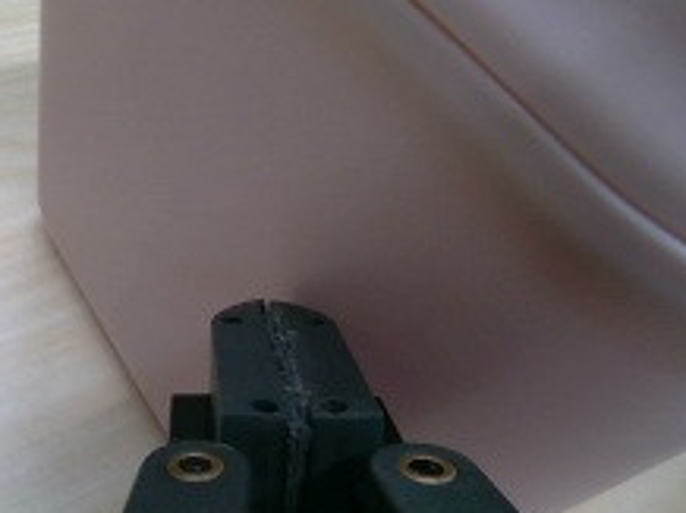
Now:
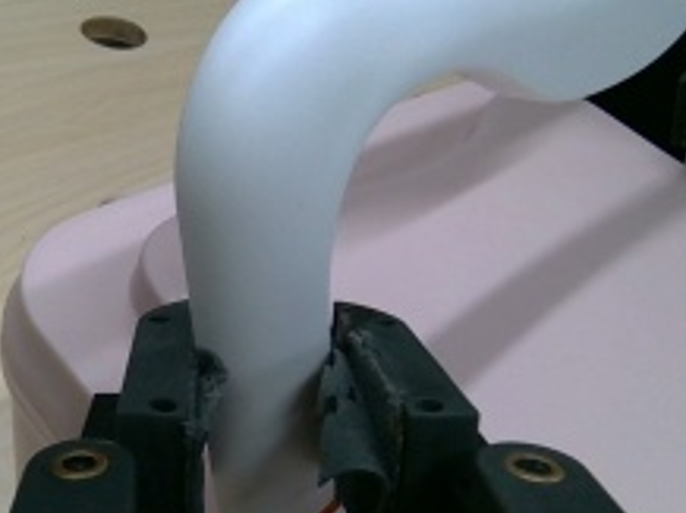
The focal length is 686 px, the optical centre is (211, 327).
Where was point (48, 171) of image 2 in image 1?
out of view
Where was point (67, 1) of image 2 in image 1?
out of view
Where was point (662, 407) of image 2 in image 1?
out of view
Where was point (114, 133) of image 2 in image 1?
out of view
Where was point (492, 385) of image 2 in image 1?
out of view
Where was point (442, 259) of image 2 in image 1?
out of view
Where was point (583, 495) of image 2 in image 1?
on the gripper
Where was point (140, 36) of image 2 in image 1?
out of view
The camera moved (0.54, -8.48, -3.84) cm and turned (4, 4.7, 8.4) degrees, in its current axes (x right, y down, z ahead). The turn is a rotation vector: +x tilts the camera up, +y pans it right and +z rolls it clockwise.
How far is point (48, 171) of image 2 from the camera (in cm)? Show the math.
In image 1: out of view, so can't triangulate
Estimated depth ≈ 38.8 cm
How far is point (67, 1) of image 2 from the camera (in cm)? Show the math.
In image 1: out of view, so can't triangulate
Estimated depth ≈ 52.8 cm
